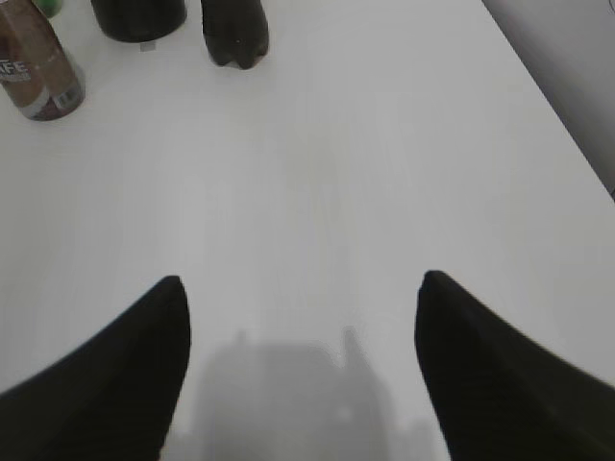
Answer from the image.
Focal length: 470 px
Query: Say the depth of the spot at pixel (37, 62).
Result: 34.3 centimeters
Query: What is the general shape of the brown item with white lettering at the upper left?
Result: Cylindrical
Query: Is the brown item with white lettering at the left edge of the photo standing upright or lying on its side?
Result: Standing upright
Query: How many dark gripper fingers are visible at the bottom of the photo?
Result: Two
